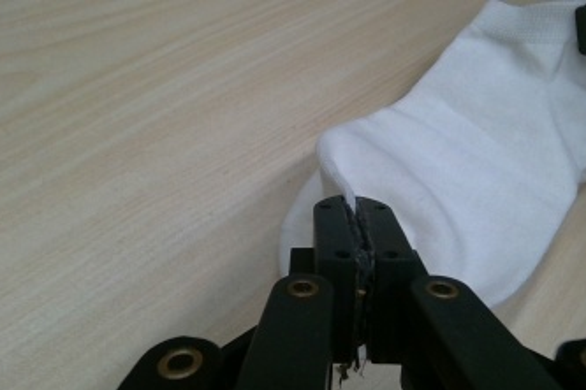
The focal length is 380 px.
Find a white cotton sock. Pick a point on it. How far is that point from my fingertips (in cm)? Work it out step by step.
Where the fingertips would meet: at (349, 236), depth ≈ 11.4 cm
White cotton sock: at (476, 153), depth ≈ 16.5 cm
Forward = object depth − fingertip depth = 16.5 − 11.4 = 5.1 cm
Right of the fingertips ≈ 5.9 cm
Down from the fingertips ≈ -3.2 cm
Total distance = √(forward² + right² + down²) = √(5.1² + 5.9² + (-3.2)²) = 8.4 cm
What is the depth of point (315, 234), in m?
0.089
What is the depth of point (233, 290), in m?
0.134
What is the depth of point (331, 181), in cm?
12.5
